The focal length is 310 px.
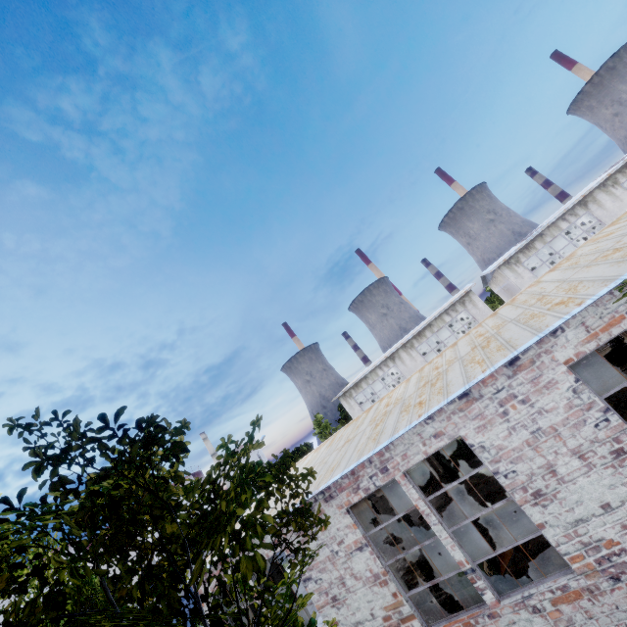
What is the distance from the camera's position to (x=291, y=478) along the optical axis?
6902mm

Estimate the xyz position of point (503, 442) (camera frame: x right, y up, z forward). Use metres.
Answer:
(4.08, -2.77, 6.74)

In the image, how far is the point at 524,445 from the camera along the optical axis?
6.57m

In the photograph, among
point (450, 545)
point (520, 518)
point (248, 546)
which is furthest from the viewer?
point (520, 518)

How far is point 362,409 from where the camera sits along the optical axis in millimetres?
31328

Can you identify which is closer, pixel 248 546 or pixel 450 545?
pixel 248 546

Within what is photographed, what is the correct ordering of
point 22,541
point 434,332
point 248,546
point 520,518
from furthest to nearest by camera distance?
point 434,332, point 520,518, point 22,541, point 248,546

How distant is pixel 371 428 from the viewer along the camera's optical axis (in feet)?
33.6

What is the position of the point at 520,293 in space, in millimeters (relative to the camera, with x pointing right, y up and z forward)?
(7523, 729, 11383)

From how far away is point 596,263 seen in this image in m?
7.84

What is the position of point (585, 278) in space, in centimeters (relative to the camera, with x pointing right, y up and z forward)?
(642, 82, 740)

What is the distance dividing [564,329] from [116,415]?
7.73 metres

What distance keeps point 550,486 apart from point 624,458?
1380 millimetres

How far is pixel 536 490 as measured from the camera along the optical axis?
6473 mm

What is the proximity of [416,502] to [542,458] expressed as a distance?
291 centimetres

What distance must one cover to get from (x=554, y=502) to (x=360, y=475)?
4.12 metres

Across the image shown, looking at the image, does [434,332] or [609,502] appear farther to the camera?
[434,332]

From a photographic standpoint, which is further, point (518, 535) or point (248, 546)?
point (518, 535)

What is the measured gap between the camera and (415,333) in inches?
1126

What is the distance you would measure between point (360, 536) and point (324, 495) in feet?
4.24

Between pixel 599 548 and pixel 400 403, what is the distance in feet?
17.5

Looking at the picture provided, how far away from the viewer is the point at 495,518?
11445 mm

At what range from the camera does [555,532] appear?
6.32m
